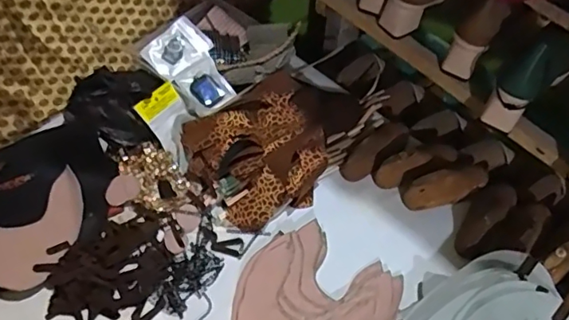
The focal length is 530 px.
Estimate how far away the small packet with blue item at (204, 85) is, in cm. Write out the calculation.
Endpoints: (187, 66), (218, 110)
True span: about 8.3 cm
Span in the image = sqrt((218 - 187)^2 + (110 - 66)^2) = 54 px
Distance = focal length * true span / span in the image = 530 * 8.3 / 54 = 81.5 cm
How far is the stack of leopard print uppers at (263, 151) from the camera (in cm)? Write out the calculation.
Endpoints: (205, 184), (320, 126)
True span: about 18.7 cm
Span in the image = sqrt((320 - 205)^2 + (184 - 126)^2) = 129 px
Distance = focal length * true span / span in the image = 530 * 18.7 / 129 = 76.8 cm
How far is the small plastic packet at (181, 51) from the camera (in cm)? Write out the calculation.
Endpoints: (154, 69), (200, 30)
True span: about 9.8 cm
Span in the image = sqrt((200 - 154)^2 + (69 - 30)^2) = 60 px
Distance = focal length * true span / span in the image = 530 * 9.8 / 60 = 86.6 cm
